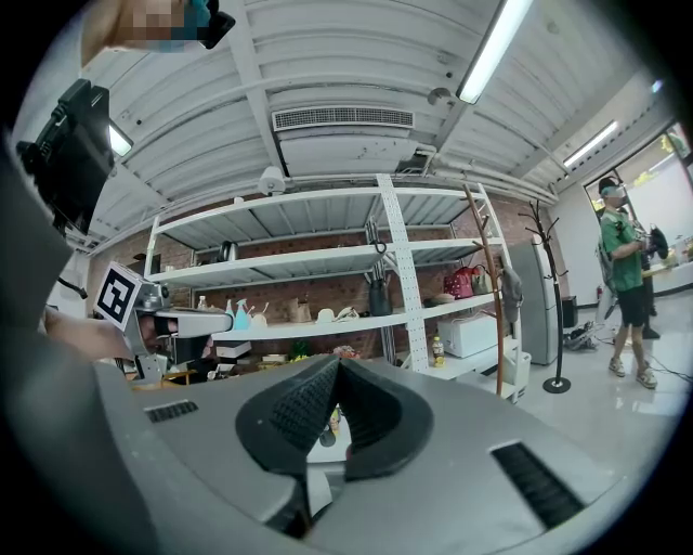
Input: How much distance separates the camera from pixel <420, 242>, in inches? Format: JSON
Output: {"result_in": 38.2}
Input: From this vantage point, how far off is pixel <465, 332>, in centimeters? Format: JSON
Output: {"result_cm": 96.1}
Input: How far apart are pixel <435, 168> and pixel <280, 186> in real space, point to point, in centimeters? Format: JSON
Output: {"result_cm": 175.6}
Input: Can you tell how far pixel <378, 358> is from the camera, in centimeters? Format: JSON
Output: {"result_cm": 138.2}
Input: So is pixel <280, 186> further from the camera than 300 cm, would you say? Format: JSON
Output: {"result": false}
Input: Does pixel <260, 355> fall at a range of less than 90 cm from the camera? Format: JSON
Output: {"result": false}
